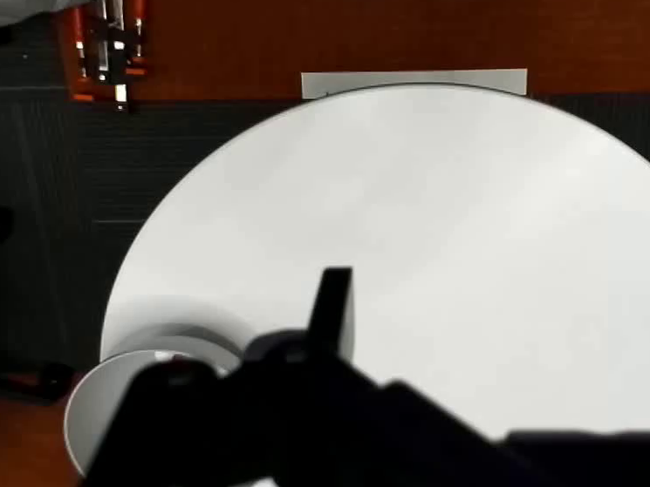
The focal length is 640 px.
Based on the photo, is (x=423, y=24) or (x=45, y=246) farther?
(x=45, y=246)

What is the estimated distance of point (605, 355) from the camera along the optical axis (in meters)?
0.571

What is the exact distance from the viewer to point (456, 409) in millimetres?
610

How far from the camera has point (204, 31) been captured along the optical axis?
1276mm

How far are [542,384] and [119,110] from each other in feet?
3.462

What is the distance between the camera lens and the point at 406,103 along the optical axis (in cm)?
50.9

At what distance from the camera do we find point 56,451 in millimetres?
1613

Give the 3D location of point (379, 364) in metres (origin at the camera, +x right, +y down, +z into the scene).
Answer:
(0.051, 0.113, 0.601)

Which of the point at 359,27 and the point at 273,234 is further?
the point at 359,27

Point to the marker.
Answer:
(167, 355)

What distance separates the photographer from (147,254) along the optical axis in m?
0.580

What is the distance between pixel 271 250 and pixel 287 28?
807 mm

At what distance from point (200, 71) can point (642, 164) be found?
0.987m

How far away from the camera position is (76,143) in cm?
138.1

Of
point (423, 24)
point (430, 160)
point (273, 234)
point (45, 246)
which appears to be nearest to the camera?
point (430, 160)

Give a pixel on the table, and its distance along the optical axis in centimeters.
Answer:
(434, 192), 53.4 centimeters

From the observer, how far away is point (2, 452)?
64.14 inches

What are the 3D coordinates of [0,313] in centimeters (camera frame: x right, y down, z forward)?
(-71.7, 15.4, 154.0)

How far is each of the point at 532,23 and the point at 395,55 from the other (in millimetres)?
273

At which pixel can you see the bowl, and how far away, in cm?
(94,415), 60.2 cm
